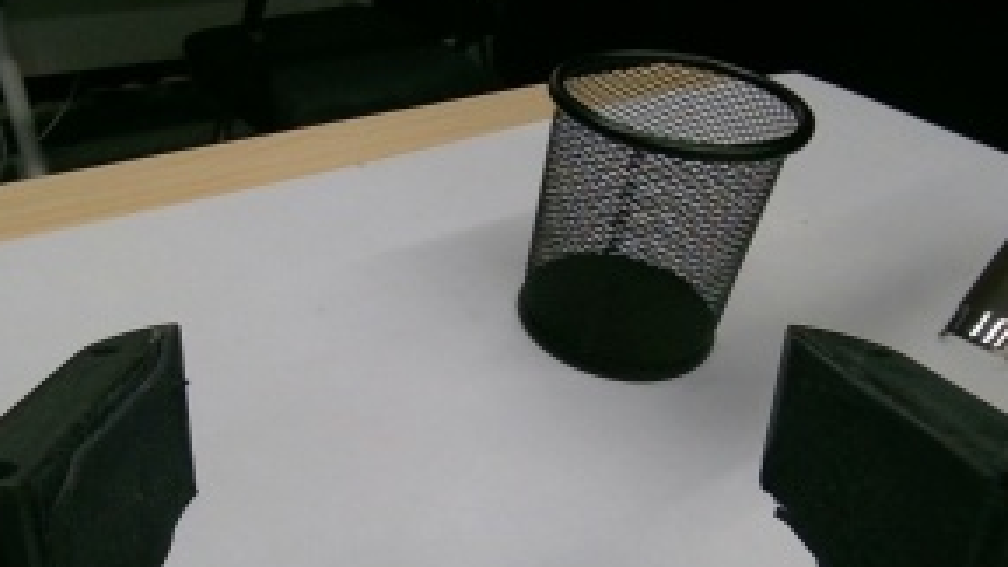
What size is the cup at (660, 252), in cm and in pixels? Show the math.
Actual span: about 12.5 cm
Opposite edges: (642, 379), (689, 57)
Span in the image = sqrt((689 - 642)^2 + (379 - 57)^2) = 325 px
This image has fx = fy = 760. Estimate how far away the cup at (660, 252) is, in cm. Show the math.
Depth = focal length * actual span / span in the image = 760 * 12.5 / 325 = 29.2 cm
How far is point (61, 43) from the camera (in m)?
1.450
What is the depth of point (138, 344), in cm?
9.3
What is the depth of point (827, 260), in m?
0.377
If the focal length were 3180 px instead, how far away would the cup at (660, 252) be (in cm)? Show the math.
Depth = focal length * actual span / span in the image = 3180 * 12.5 / 325 = 122.3 cm
